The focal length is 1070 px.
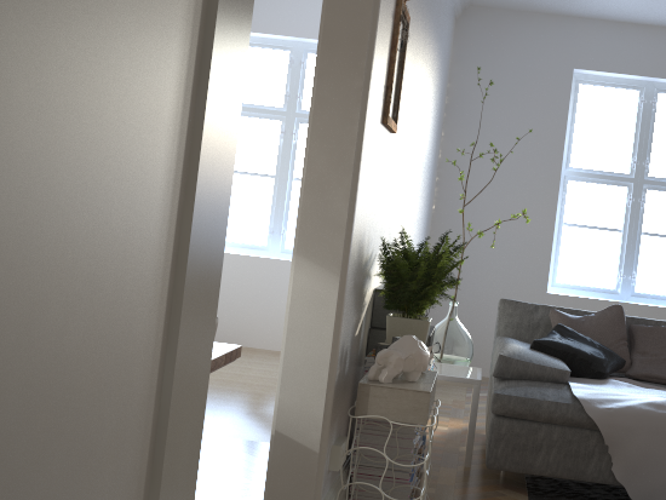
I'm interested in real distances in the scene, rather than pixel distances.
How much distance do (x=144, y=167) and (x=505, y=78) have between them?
24.1 ft

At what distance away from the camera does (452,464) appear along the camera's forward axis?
5004 millimetres

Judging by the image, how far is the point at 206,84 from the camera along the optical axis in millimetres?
1058

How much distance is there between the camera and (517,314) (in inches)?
228

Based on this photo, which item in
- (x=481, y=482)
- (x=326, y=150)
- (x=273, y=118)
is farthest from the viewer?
(x=273, y=118)

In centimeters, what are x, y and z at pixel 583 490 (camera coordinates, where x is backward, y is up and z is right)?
(-471, -107, 111)

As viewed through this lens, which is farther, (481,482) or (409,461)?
(481,482)

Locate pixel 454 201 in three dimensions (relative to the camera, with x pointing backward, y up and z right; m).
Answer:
(-8.10, 0.37, 0.92)

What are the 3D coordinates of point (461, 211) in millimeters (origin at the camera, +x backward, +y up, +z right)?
(-5732, 208, 693)

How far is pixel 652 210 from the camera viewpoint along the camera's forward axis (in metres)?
8.14

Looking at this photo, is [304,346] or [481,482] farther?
[481,482]

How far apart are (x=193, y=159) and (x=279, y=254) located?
24.5 ft

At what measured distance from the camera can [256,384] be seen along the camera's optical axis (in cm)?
669

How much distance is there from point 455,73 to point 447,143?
54cm

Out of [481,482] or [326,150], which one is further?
[481,482]

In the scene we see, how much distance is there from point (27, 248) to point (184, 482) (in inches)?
19.8

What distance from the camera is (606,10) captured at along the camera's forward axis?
7.56 m

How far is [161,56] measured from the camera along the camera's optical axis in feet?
3.08

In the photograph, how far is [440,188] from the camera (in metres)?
8.12

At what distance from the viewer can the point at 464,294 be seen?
8.10m

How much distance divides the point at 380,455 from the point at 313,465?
0.66 m

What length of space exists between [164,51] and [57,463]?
356mm

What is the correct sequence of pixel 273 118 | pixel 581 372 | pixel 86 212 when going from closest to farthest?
pixel 86 212, pixel 581 372, pixel 273 118
